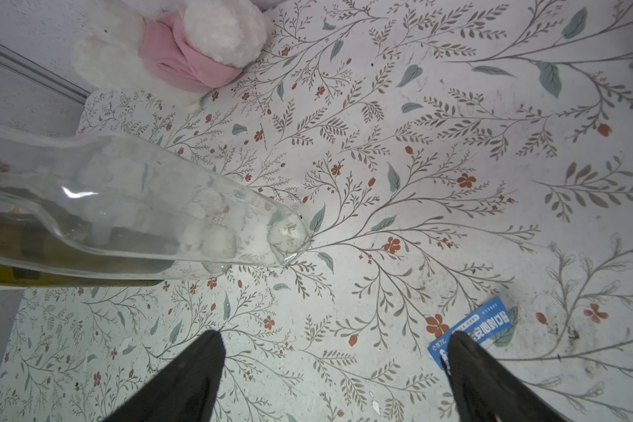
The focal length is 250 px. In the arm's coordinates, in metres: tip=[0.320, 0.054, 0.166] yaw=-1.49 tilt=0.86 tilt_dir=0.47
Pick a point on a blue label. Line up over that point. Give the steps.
Blue label: at (479, 326)
Spot straight below the gripper: (404, 315)
Gap right in the picture ≈ 0.062 m
Gap up in the picture ≈ -0.006 m
Picture right, in the arm's axes = (cos(yaw), sin(yaw)) = (cos(-1.49), sin(-1.49)) = (0.081, -0.997)
Picture up, in the arm's axes = (-sin(yaw), cos(yaw)) = (0.997, 0.081)
Move = gap right × picture right + gap up × picture up = 0.062 × (0.081, -0.997) + (-0.006) × (0.997, 0.081) = (-0.001, -0.062) m
New position = tip + move = (0.320, 0.054) + (-0.001, -0.062) = (0.319, -0.008) m
Distance to move = √((-0.001)² + (-0.062)²) = 0.062 m
Lined up to begin with (within 0.02 m)? 0.062 ≥ 0.02, so no
